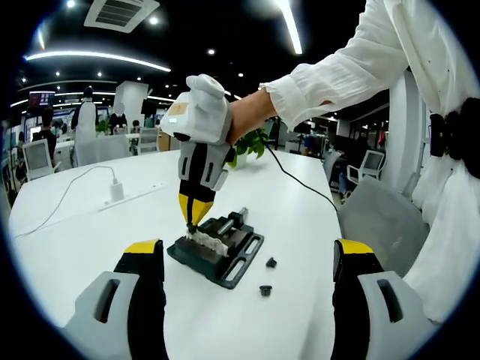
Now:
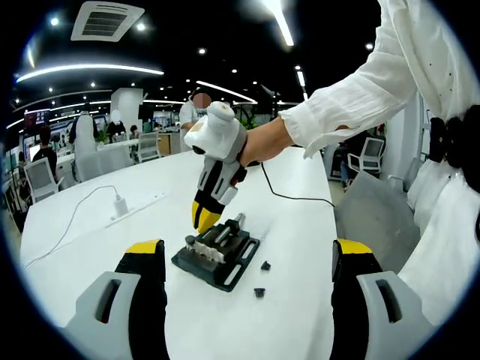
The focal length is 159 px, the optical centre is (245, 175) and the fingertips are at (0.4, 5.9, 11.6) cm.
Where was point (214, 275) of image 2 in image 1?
[216, 269]
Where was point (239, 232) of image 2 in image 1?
[243, 226]
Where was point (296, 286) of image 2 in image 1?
[303, 285]
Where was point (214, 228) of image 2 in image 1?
[216, 220]
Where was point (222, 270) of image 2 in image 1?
[224, 264]
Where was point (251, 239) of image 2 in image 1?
[255, 235]
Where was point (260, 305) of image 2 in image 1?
[265, 303]
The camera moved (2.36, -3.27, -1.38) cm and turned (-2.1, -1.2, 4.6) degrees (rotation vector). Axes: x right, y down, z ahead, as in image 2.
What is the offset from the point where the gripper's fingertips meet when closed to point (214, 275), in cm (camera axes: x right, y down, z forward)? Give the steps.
Same point in image 1: (216, 269)
Lens distortion: too large to triangulate
Depth ≈ 21.6 cm
Right of the camera ≈ -4.9 cm
Down from the camera ≈ 16.3 cm
From the fingertips = (right, down, depth) − fingertips = (-4.9, 16.3, 21.6) − (0.4, 5.9, 11.6) = (-5.3, 10.4, 10.0) cm
Would closing now pinch that exact spot? no
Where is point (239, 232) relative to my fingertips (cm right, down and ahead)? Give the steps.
Same point in image 1: (243, 226)
Lens distortion: too large to triangulate
Depth ≈ 34.3 cm
Right of the camera ≈ -1.3 cm
Down from the camera ≈ 13.0 cm
From the fingertips = (right, down, depth) − fingertips = (-1.3, 13.0, 34.3) − (0.4, 5.9, 11.6) = (-1.7, 7.1, 22.7) cm
Would closing now pinch that exact spot? no
